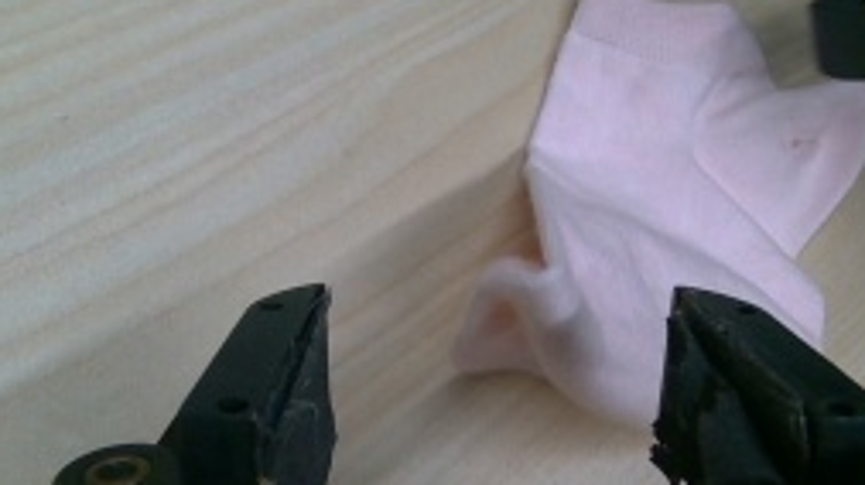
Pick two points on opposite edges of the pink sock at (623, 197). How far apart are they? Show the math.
Physical size ≈ 7.4 cm
Endpoints: (527, 163), (791, 257)
Size in pixels = √((791 - 527)² + (257 - 163)²) = 280 px
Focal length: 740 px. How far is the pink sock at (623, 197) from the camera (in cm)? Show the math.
Distance from the camera = focal length · physical size / size in pixels = 740 · 7.4 / 280 = 19.6 cm
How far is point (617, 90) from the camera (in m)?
0.200
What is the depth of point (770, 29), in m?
0.238
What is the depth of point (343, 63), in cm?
17.2
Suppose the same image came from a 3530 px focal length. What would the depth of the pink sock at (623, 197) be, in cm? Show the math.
Distance from the camera = focal length · physical size / size in pixels = 3530 · 7.4 / 280 = 93.3 cm
